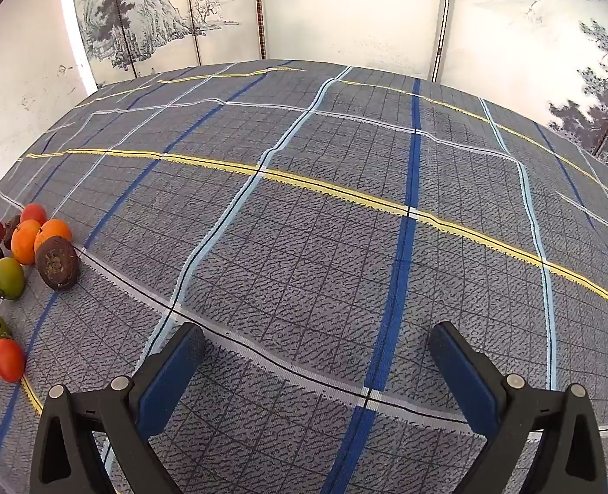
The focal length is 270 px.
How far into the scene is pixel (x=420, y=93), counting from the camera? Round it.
I'd estimate 0.28 meters.

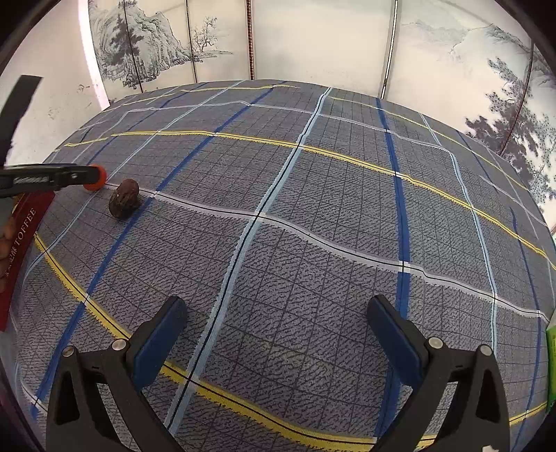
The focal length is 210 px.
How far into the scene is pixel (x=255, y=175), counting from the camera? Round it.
I'd estimate 0.18 meters.

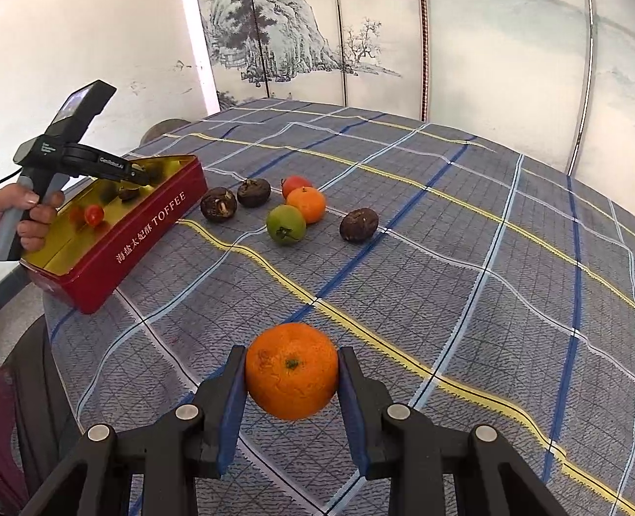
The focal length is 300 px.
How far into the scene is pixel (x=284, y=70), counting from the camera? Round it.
I'd estimate 1.30 meters.

